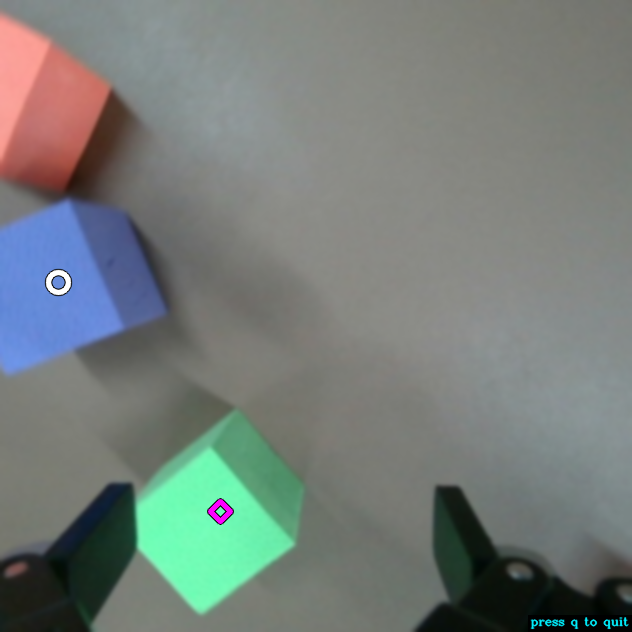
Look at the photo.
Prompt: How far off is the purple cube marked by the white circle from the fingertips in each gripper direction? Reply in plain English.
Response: 10.3 centimeters to the left, 7.4 centimeters up and 6.4 centimeters forward, gripper frame.

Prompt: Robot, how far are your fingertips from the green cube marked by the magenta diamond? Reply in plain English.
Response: 7.9 centimeters away.

